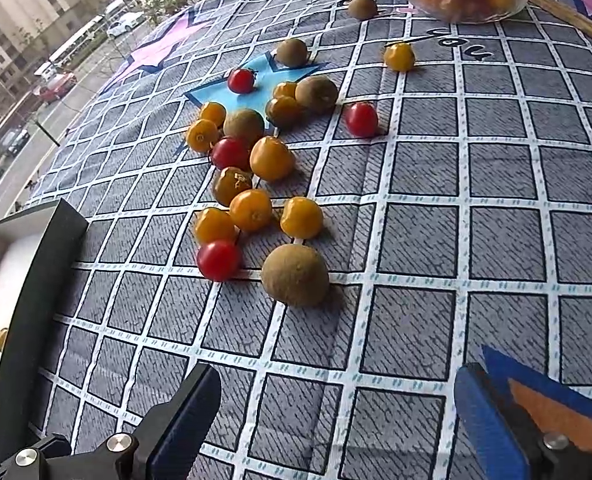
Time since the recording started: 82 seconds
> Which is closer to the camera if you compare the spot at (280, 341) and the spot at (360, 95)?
The spot at (280, 341) is the nearer one.
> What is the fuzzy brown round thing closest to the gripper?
It looks like a kiwi fruit.
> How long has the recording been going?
The recording has been going for 82 seconds.
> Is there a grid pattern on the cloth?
Yes, pale lines cross the dark cloth in a grid.
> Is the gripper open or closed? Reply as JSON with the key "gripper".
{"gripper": "open"}
